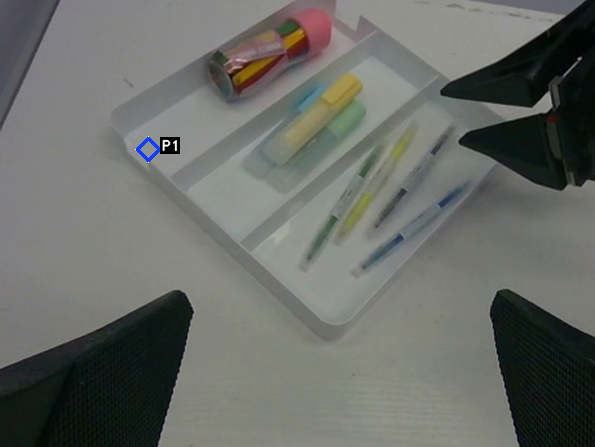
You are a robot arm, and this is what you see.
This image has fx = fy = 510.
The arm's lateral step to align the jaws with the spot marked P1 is 18 cm to the left.
